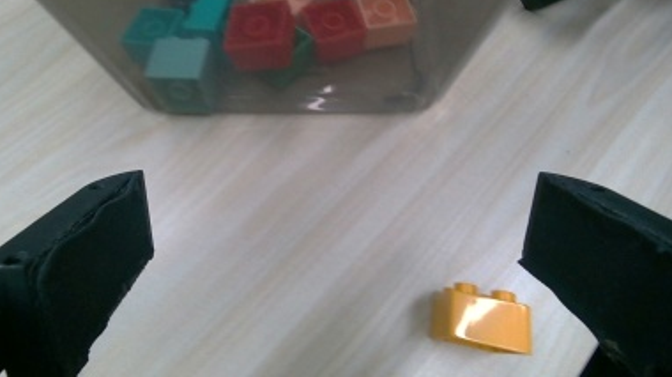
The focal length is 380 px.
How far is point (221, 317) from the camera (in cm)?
18.8
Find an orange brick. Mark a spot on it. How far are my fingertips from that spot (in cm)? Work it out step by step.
Where the fingertips would meet: at (337, 186), depth ≈ 11.2 cm
Orange brick: at (483, 317), depth ≈ 15.6 cm
Forward = object depth − fingertip depth = 15.6 − 11.2 = 4.4 cm
Right of the fingertips ≈ 6.5 cm
Down from the fingertips ≈ 5.6 cm
Distance = √(forward² + right² + down²) = √(4.4² + 6.5² + 5.6²) = 9.6 cm
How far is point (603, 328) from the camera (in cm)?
7.3
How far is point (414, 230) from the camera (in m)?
0.203
